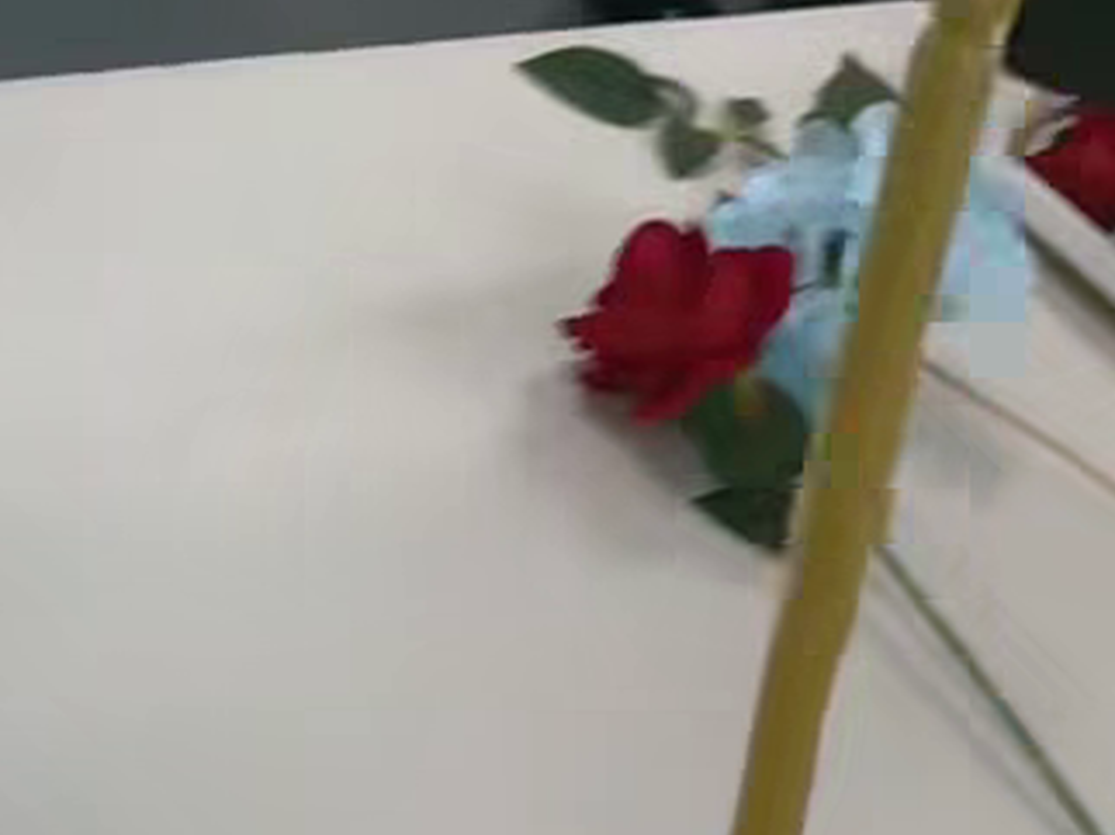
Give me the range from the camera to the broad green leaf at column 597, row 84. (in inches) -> Close to 27.7 in.
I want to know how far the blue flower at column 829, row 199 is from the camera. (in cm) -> Approximately 56.8 cm.
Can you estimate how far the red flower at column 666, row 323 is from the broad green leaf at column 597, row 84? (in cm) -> approx 26.3 cm
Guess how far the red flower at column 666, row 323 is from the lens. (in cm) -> The red flower at column 666, row 323 sits about 49.2 cm away.
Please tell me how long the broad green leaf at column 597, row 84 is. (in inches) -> I'd say 2.6 in.
